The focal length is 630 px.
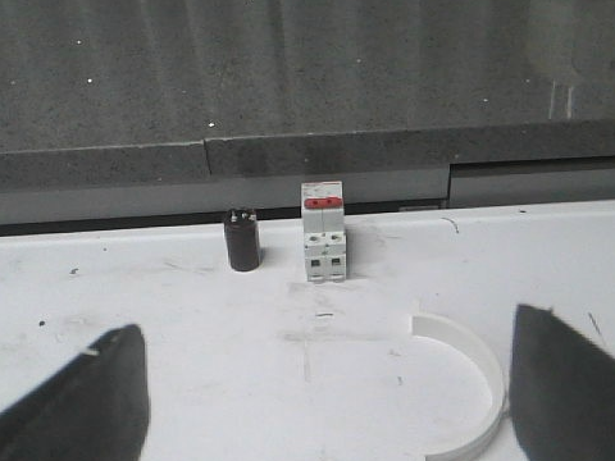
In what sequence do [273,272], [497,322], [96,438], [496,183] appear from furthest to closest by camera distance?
[496,183] → [273,272] → [497,322] → [96,438]

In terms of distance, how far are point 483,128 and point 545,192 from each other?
0.109m

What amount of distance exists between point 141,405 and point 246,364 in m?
0.375

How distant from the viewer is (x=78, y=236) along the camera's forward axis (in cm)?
62.3

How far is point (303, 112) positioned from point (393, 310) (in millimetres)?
209

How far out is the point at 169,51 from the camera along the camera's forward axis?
744 mm

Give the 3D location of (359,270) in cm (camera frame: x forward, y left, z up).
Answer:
(55.5, -4.6, -3.5)

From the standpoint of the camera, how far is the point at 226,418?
0.445 metres

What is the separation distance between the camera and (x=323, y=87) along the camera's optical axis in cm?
63.7

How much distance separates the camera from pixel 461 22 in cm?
75.9

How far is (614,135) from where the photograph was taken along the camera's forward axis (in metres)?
0.555

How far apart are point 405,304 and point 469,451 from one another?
0.467ft

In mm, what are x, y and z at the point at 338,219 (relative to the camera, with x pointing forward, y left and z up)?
(522, -26, 9)

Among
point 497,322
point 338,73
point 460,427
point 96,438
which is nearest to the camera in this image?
point 96,438

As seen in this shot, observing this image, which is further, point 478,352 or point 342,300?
point 342,300

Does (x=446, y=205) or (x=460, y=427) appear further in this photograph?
(x=446, y=205)

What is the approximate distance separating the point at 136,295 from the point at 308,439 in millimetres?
210

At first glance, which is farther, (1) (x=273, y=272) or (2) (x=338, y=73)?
(2) (x=338, y=73)

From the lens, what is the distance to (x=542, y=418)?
0.105 metres

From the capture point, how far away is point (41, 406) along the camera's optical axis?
0.087m

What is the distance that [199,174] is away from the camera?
1.915 feet

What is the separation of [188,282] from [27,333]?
0.435 feet

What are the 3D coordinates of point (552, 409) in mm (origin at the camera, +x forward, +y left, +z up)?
(101, -39, -28)
